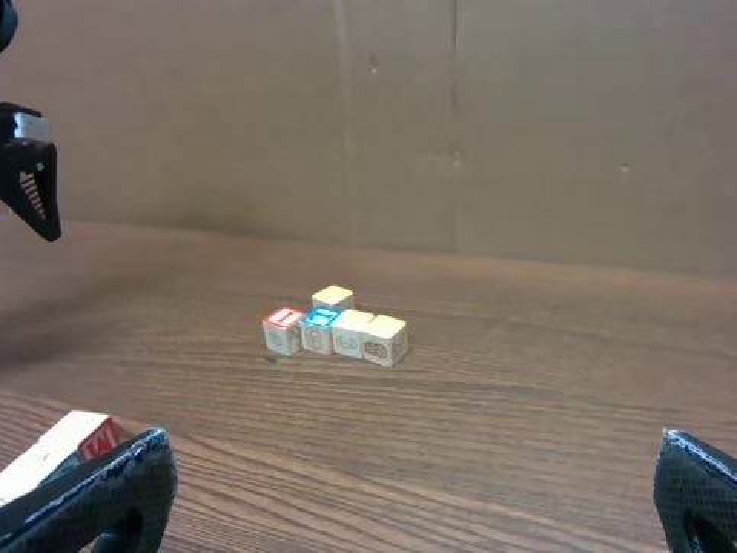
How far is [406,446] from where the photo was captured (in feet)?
1.138

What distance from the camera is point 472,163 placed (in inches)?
23.04

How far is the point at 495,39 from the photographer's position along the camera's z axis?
52.1 centimetres

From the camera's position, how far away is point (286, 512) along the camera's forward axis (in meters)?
0.308

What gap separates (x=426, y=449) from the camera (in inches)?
13.46

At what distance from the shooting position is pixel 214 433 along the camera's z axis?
378 millimetres

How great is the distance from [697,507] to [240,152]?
2.339ft

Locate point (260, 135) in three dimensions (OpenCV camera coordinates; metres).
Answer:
(-0.145, -0.191, 0.692)

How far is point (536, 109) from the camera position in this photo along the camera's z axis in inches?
20.97

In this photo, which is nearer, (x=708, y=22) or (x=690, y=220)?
(x=708, y=22)

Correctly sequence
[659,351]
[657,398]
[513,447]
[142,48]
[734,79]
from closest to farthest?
[513,447], [657,398], [659,351], [734,79], [142,48]

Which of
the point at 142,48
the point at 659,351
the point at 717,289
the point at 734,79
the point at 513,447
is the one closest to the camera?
the point at 513,447

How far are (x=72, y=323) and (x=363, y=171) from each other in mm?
370

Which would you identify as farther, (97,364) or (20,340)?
(20,340)

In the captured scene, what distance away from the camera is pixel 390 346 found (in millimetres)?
423

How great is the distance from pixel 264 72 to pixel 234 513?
1.741 feet

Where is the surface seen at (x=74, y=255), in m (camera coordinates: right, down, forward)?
(-0.412, -0.029, 0.736)

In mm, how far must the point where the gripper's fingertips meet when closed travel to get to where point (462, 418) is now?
288

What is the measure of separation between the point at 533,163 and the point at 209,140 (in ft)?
1.490

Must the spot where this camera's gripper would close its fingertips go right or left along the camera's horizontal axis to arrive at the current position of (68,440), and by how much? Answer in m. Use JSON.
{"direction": "left", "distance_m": 0.203}

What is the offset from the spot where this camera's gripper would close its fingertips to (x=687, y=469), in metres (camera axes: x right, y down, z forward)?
(0.046, -0.002, -0.015)

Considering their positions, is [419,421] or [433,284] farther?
[433,284]

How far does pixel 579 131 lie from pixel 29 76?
845 mm

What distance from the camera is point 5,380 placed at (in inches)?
18.27

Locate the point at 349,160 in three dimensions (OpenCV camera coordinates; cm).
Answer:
(-2.3, -15.0, 65.0)

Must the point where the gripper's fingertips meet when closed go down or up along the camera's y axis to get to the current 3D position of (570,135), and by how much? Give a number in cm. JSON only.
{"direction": "up", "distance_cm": 18.9}

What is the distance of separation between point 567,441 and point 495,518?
0.083 meters
